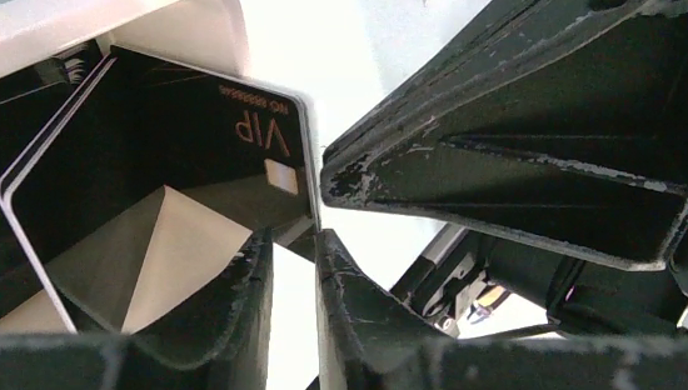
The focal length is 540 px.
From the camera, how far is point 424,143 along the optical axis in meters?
0.125

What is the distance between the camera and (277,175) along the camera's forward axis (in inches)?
5.48

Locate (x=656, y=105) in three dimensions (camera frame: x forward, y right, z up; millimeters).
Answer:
(114, 63, 18)

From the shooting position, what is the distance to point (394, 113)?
5.03 inches

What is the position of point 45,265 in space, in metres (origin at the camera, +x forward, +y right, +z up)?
(0.126, -0.073, -0.017)

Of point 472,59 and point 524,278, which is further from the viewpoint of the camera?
point 524,278

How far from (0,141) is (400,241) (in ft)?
0.849

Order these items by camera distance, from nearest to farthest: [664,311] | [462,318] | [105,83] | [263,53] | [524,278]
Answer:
[105,83]
[263,53]
[664,311]
[524,278]
[462,318]

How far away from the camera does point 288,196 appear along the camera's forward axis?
0.463 feet

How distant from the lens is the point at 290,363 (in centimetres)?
32.5

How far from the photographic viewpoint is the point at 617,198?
0.128 meters

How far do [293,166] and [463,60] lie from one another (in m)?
0.047

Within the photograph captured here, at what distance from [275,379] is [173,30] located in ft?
0.771

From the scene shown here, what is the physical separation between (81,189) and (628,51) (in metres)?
0.132

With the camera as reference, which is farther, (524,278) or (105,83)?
(524,278)

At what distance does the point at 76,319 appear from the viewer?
5.38 inches

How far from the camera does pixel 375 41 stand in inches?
10.60
